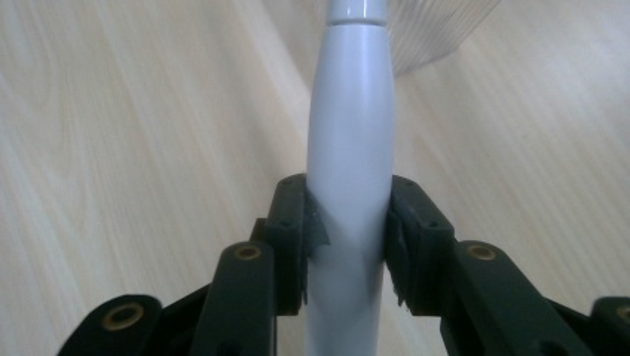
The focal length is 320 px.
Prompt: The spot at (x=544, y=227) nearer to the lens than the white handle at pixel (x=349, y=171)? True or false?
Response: false

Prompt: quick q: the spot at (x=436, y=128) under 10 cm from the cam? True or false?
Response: false

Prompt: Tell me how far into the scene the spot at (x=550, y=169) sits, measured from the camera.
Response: About 20.1 cm from the camera.

